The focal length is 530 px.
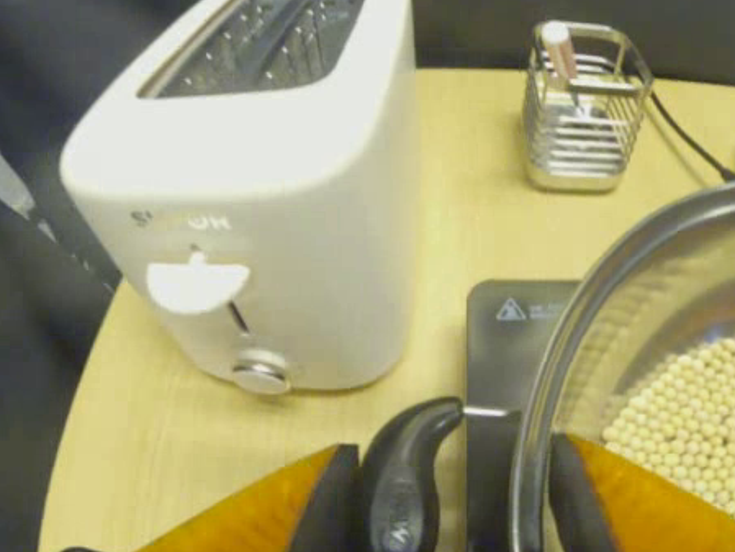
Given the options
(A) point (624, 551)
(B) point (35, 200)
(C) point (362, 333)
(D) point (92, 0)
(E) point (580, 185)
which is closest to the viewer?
(A) point (624, 551)

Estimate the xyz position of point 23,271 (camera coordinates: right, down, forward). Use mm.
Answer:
(-339, 5, 433)

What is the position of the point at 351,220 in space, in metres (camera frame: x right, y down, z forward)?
(-0.006, -0.022, 0.185)

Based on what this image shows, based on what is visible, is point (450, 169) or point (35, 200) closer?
point (450, 169)

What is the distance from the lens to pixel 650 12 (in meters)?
0.394

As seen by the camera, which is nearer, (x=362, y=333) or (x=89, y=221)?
(x=89, y=221)

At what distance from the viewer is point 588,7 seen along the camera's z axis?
0.403 m

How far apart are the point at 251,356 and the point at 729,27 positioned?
1.832ft

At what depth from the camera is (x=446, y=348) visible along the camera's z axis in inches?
11.88

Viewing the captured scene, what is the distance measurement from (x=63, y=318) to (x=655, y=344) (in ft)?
1.625

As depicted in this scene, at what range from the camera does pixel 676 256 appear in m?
0.177

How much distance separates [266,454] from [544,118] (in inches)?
11.85

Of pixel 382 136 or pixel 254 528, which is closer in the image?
pixel 254 528

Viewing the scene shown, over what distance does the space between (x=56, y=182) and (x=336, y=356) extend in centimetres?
60.5

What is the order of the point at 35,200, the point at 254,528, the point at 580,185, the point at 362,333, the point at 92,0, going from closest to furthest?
the point at 254,528 → the point at 362,333 → the point at 580,185 → the point at 92,0 → the point at 35,200

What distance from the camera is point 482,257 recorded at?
1.106 ft

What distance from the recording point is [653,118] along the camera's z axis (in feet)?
1.350

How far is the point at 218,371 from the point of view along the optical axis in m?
0.281

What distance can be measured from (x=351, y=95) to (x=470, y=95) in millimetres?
311

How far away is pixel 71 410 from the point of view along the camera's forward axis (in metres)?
0.291

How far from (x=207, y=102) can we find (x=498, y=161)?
0.880 ft

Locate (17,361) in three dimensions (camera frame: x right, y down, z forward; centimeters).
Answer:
(-30.5, 9.1, 37.3)

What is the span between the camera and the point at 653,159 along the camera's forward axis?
377 millimetres
